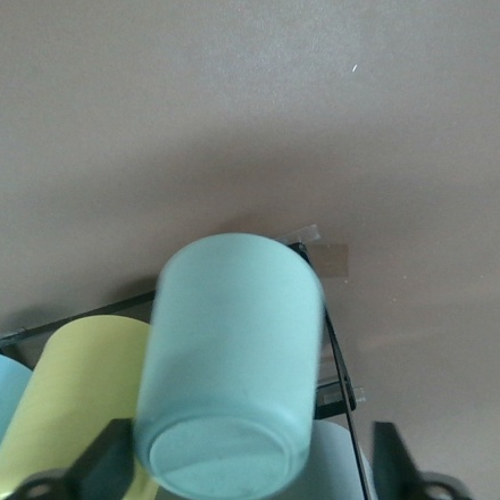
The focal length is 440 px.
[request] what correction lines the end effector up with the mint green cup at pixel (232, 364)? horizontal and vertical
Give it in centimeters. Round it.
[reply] 1 cm left, 3 cm up
